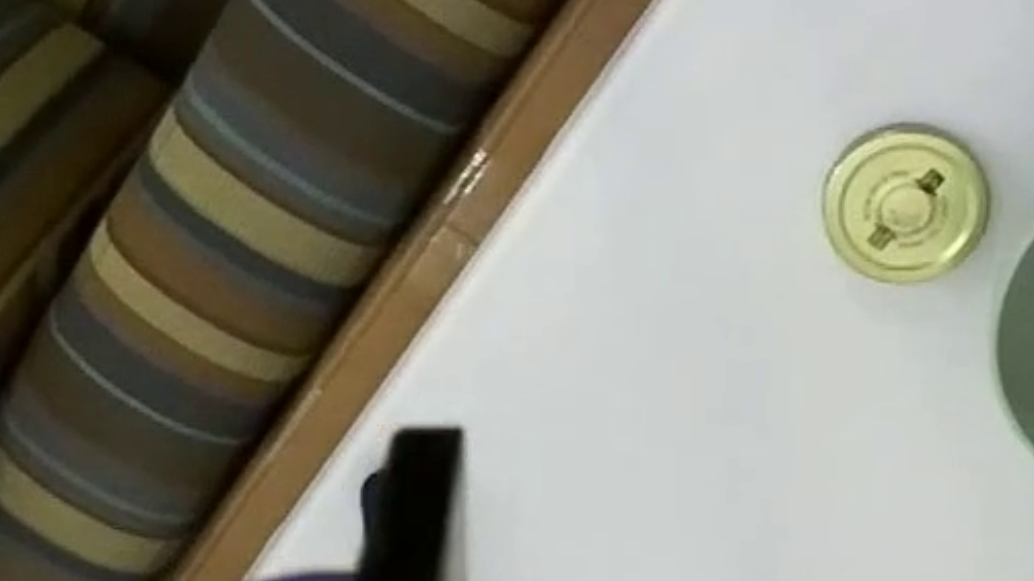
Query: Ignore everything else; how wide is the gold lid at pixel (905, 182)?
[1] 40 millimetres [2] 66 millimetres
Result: [2] 66 millimetres
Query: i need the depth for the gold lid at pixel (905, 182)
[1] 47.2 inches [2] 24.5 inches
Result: [2] 24.5 inches
